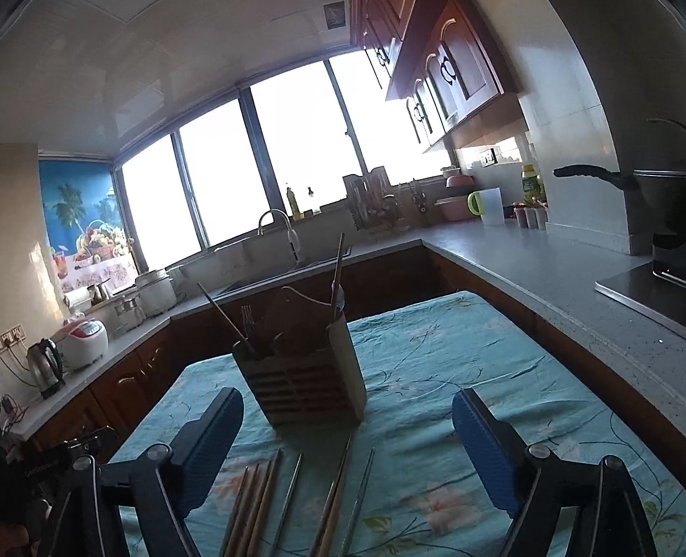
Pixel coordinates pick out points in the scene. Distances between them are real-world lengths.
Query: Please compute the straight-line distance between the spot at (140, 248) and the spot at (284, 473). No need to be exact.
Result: ~2545 mm.
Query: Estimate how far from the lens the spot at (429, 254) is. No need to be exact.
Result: ~1238 mm.
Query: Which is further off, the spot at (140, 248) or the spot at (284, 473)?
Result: The spot at (140, 248).
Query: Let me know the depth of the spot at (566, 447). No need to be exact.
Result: ~194 mm.
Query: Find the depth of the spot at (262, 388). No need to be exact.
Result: ~375 mm.
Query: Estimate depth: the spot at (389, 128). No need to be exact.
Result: ~1913 mm.
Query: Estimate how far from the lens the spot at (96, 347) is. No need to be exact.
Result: ~1011 mm.
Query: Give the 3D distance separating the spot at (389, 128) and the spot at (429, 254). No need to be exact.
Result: ~1177 mm.
